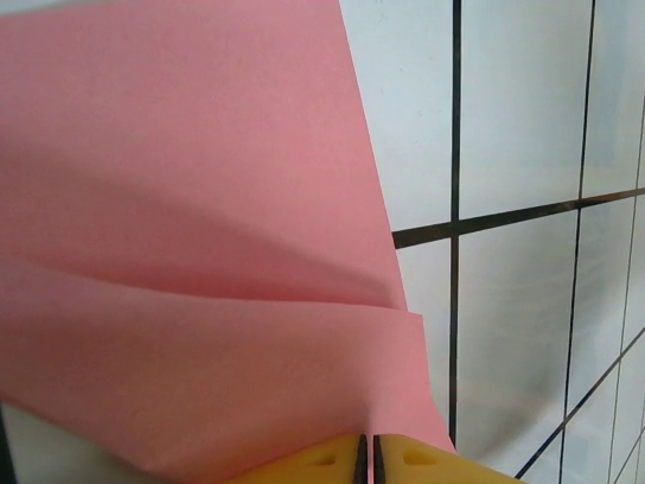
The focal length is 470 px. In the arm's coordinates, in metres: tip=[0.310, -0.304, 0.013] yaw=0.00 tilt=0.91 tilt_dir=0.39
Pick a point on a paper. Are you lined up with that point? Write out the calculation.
Paper: at (199, 269)
Spot straight below the gripper: (344, 443)
Gap right in the image ~ -0.032 m
Gap up in the image ~ 0.040 m
Image right, in the arm's axes = (cos(yaw), sin(yaw)) = (cos(0.00), sin(0.00)) = (1.000, 0.000)
Image up, in the arm's axes = (-sin(yaw), cos(yaw)) = (0.000, 1.000)
Move = gap right * image right + gap up * image up = -0.032 * (1.000, 0.000) + 0.040 * (0.000, 1.000) = (-0.032, 0.040) m
New position = tip + move = (0.310, -0.304) + (-0.032, 0.040) = (0.278, -0.264) m
Distance to move = sqrt((-0.032)**2 + 0.040**2) = 0.051 m
Lined up (within 0.02 m)? 0.051 >= 0.02, so no
